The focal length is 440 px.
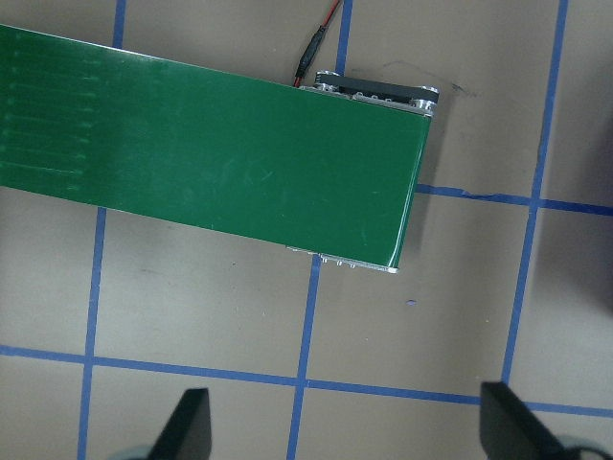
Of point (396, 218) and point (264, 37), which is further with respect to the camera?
point (264, 37)

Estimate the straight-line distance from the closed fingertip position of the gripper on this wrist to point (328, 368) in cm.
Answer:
37.2

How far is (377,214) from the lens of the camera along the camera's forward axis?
430mm

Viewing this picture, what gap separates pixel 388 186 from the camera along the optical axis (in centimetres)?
42.9

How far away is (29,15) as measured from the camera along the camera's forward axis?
0.473m

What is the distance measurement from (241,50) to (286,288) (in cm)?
26.9

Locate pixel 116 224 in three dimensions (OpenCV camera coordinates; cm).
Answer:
(-21.9, -0.3, 49.5)

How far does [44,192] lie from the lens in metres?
0.420

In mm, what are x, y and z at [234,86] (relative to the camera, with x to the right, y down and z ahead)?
(-74, -133, 419)

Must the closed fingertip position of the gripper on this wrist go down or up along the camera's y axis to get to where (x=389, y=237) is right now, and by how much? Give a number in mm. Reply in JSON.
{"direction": "up", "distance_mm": 50}

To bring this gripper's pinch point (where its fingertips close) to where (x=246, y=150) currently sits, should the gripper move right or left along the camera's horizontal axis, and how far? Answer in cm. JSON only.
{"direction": "left", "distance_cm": 7.4}

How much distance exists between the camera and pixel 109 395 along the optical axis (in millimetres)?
512

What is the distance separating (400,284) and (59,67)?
1.355 feet

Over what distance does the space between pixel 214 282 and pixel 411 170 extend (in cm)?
25.0

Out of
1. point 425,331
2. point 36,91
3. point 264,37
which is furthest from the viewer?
point 425,331

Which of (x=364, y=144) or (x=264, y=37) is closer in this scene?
(x=364, y=144)

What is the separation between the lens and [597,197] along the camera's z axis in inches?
19.97

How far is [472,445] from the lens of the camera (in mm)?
529

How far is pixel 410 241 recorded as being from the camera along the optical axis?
50.6 centimetres

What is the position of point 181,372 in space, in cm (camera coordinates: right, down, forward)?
(-15.1, 16.8, 51.2)

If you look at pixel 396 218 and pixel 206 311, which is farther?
pixel 206 311

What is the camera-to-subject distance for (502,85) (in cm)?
49.3

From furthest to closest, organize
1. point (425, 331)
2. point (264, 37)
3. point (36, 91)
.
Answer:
1. point (425, 331)
2. point (264, 37)
3. point (36, 91)

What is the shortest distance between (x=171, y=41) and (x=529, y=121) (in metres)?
0.405

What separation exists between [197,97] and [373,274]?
0.267 metres

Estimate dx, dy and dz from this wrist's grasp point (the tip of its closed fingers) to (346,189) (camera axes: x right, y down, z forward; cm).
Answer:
(2.2, -9.7, 26.8)

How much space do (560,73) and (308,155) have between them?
30.8cm
